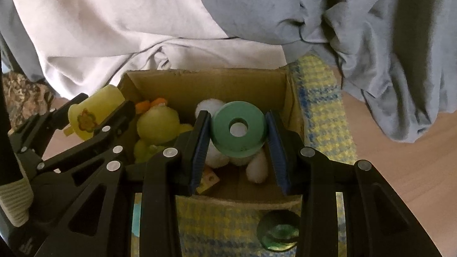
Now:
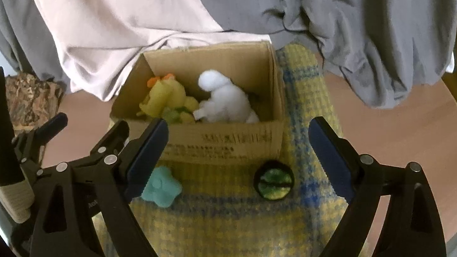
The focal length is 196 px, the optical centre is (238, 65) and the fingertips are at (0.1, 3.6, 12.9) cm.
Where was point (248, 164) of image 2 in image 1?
[252, 209]
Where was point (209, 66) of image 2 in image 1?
[209, 92]
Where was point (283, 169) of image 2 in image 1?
[292, 223]
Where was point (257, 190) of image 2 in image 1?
[261, 242]
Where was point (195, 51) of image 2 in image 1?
[190, 76]
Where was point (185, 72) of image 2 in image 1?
[180, 97]
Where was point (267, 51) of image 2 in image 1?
[283, 82]
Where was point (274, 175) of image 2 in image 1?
[282, 231]
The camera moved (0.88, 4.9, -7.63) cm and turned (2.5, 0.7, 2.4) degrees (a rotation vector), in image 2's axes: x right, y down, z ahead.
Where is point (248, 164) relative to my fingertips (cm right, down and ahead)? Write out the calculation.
Match in image 1: (252, 209)
Lens distortion: too large to triangulate
Depth by eye ≈ 28.2 cm
Right of the camera ≈ 1.6 cm
Down from the camera ≈ 15.7 cm
From the fingertips = (right, down, depth) - fingertips = (1.6, 15.7, 28.2) - (0.1, 3.6, 12.9) = (1.5, 12.1, 15.3) cm
Would closing now pinch that exact spot? no
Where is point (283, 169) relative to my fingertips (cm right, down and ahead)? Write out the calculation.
Match in image 1: (292, 223)
Lens distortion: too large to triangulate
Depth by eye ≈ 23.7 cm
Right of the camera ≈ 6.2 cm
Down from the camera ≈ 14.3 cm
From the fingertips = (right, down, depth) - fingertips = (6.2, 14.3, 23.7) - (0.1, 3.6, 12.9) = (6.1, 10.7, 10.8) cm
Would closing now pinch that exact spot? no
